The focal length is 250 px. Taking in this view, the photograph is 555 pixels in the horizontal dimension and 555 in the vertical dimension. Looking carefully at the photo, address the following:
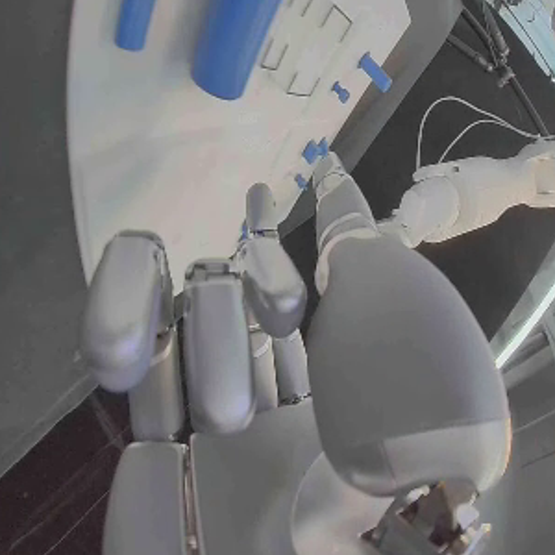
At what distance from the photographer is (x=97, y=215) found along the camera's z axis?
5.61 inches

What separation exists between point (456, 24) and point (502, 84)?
202mm

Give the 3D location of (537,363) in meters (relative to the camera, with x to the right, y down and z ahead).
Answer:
(2.706, 0.823, 1.666)

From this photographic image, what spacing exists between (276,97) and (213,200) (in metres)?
0.105

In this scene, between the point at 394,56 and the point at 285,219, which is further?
the point at 285,219

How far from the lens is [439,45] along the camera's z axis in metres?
0.452

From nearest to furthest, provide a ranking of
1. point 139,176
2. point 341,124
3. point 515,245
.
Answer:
point 139,176
point 341,124
point 515,245

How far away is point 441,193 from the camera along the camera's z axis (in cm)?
33.6

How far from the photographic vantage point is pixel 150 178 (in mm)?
162

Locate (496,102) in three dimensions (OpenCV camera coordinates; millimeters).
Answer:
(607, -395, 451)

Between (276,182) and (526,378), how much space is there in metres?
3.149

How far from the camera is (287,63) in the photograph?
15.8 centimetres

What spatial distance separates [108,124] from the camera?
0.357ft

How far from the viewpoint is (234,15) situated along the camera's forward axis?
90mm

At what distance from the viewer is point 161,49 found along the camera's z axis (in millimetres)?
101

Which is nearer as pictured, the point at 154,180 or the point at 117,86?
the point at 117,86

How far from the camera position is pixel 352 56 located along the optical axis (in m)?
0.230

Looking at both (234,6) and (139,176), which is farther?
(139,176)

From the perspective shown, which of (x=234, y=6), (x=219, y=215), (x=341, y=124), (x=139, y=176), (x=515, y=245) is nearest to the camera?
(x=234, y=6)

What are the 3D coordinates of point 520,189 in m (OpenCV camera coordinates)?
(0.454, -0.128, 0.311)

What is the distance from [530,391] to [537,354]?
340 mm

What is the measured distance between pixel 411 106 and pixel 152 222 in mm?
781

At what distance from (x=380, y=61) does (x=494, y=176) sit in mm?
267
